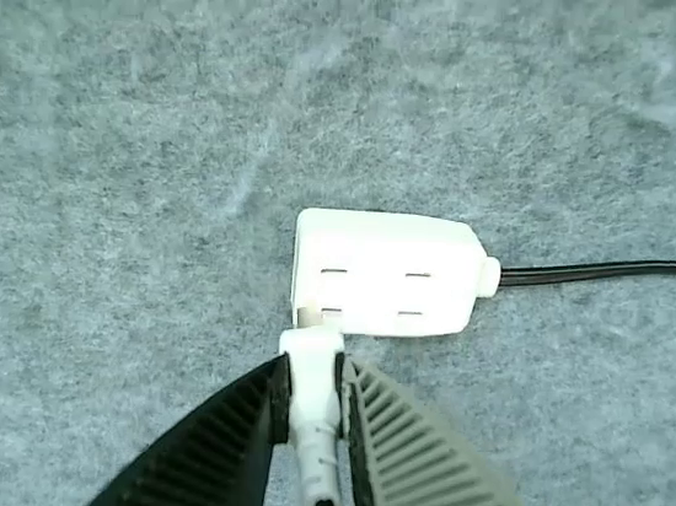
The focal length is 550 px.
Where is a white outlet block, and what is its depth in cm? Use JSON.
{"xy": [384, 273], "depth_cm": 14.4}
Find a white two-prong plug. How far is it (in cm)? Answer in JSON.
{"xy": [312, 399], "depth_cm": 13.0}
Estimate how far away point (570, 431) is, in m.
0.199
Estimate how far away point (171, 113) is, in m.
0.141
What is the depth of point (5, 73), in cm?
13.7
